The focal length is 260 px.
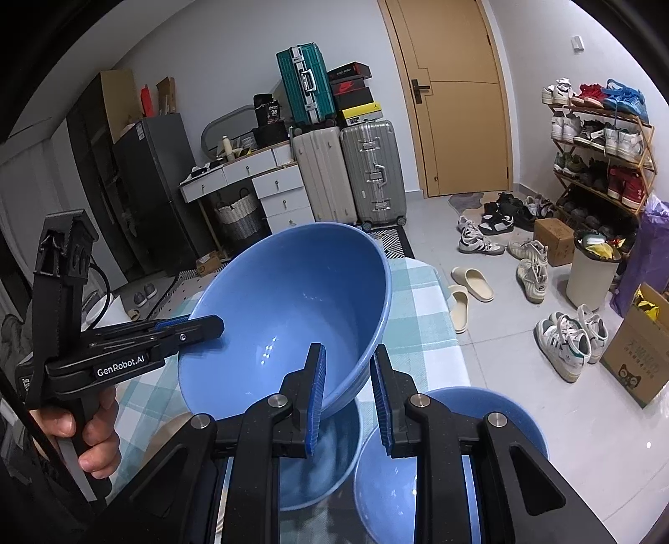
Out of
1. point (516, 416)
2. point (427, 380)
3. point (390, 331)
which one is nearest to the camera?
point (516, 416)

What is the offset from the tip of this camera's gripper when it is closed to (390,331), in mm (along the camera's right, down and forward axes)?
(79, 41, 336)

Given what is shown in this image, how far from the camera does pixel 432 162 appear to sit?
2.315 m

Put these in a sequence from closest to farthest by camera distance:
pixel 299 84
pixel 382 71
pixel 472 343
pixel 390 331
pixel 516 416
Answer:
pixel 516 416 → pixel 390 331 → pixel 472 343 → pixel 299 84 → pixel 382 71

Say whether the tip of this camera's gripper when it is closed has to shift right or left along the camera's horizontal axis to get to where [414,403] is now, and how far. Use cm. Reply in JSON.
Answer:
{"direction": "right", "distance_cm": 2.1}

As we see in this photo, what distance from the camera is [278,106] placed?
156.6 centimetres

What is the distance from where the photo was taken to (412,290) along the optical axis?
54.5 cm

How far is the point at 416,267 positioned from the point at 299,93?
1.739 metres

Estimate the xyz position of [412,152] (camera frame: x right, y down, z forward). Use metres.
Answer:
(0.665, -1.380, 2.255)

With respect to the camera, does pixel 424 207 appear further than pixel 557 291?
Yes

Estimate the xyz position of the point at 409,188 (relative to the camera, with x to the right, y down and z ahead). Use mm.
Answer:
(659, -1051, 2475)

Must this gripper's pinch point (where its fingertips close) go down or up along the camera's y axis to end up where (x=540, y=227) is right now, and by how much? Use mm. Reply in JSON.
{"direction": "up", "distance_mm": 439}

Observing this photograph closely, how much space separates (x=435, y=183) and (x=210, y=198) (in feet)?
7.551

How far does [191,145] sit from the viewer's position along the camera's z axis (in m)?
2.114

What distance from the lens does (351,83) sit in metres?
1.514

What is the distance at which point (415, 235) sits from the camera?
184.0 centimetres

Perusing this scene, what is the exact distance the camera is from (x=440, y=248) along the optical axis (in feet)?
5.300

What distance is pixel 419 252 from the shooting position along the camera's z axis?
1.614m

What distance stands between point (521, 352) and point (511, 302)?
1.030ft

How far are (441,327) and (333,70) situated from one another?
6.973ft

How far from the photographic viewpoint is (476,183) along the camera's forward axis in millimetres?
2426

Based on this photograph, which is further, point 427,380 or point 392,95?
point 392,95

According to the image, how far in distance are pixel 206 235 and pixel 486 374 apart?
2632mm

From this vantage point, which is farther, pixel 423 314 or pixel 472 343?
pixel 472 343

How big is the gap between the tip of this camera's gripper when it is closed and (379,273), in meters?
0.070

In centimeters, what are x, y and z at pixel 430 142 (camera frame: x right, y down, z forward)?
(83.9, -148.4, 217.9)

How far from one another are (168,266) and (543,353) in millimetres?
3245
